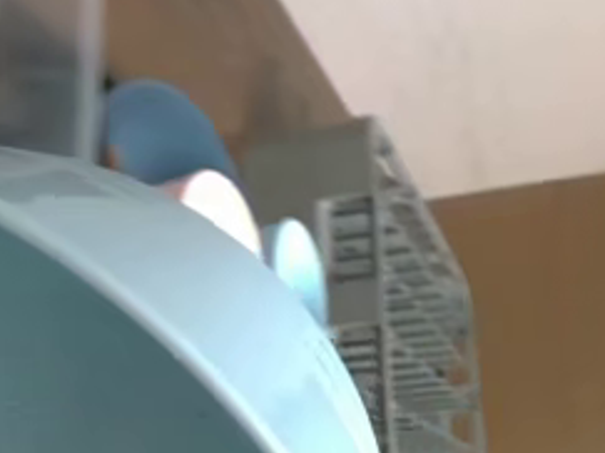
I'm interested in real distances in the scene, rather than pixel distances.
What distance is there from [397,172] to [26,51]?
485 mm

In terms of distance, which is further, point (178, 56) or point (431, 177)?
point (431, 177)

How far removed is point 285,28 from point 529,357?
582mm

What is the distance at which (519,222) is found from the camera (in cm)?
117.0

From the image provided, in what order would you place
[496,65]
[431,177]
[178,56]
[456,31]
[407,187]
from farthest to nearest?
[431,177], [496,65], [456,31], [407,187], [178,56]

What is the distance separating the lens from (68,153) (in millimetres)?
232

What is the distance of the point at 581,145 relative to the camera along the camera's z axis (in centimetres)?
106.6

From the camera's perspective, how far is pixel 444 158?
1078mm

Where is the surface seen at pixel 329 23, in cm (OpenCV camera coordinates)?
(2.8, -19.3, 79.9)

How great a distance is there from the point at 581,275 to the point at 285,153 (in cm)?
65.5

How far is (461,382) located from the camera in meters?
1.00

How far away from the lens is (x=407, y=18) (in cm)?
79.5

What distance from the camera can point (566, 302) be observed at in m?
1.10

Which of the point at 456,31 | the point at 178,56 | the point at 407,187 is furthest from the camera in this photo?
the point at 456,31

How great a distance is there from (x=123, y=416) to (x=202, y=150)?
32.9 centimetres

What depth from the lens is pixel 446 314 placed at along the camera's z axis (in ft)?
3.23

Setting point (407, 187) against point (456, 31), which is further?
point (456, 31)

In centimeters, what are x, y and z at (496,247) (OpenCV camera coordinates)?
(28.5, 3.1, 116.5)

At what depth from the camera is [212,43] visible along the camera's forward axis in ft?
1.97

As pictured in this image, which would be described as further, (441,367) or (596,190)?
(596,190)

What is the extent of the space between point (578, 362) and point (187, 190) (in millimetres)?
882

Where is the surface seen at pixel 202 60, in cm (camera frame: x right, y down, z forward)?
(-6.6, -11.2, 57.6)

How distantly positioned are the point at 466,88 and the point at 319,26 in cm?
20.8
